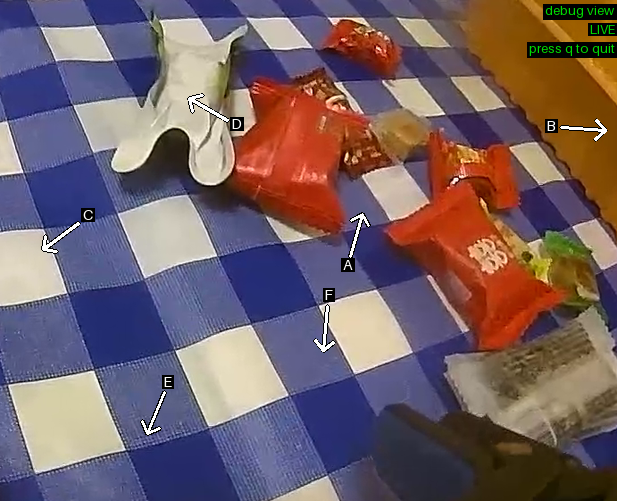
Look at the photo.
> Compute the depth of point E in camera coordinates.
7.3 in.
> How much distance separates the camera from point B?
12.7 in.
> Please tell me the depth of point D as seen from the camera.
9.5 in.
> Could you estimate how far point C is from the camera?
8.2 in.
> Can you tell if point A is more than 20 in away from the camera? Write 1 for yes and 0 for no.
0
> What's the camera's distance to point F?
8.8 in.
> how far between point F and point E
2.6 in.
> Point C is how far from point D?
3.1 in.
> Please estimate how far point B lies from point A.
6.0 in.
